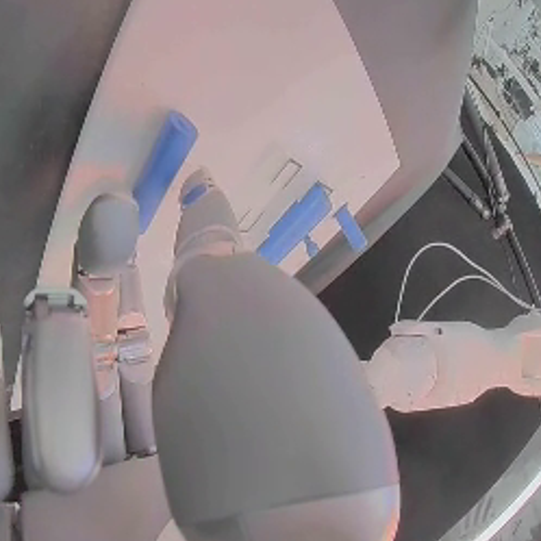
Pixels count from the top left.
How far is the point at 268,68 away from the point at 422,333 in cm?
They're about 46.6cm apart.
Can you tell how far the point at 261,229 is from the camera in cm?
21.7cm or so.
Okay, the point at 422,333 versus the point at 42,105: which one's closer to the camera?
The point at 42,105 is nearer the lens.
